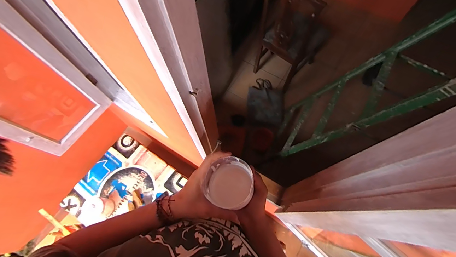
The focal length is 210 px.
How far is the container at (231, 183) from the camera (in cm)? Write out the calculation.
Opposite edges: (228, 156), (229, 210)
Real size ~ 10.5 cm
Apparent size = sqrt((229 - 228)**2 + (210 - 156)**2) = 54 px
Distance = focal length * real size / apparent size = 210 * 10.5 / 54 = 40.8 cm
